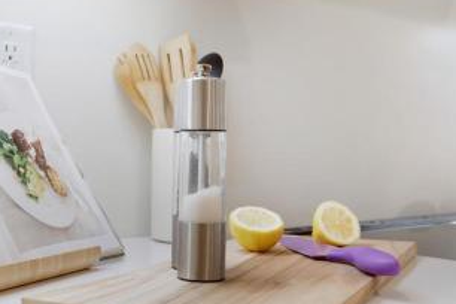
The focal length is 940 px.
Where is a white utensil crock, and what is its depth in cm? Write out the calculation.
Pixel: (161, 184)
Edges: (160, 240), (163, 128)
Size in the image = √((163 − 160)² + (240 − 128)²) = 112 px
Actual size ≈ 14.2 cm
Distance = focal length × actual size / size in the image = 940 × 14.2 / 112 = 119.2 cm
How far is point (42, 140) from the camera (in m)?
1.054
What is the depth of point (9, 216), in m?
0.951
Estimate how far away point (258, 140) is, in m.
1.420
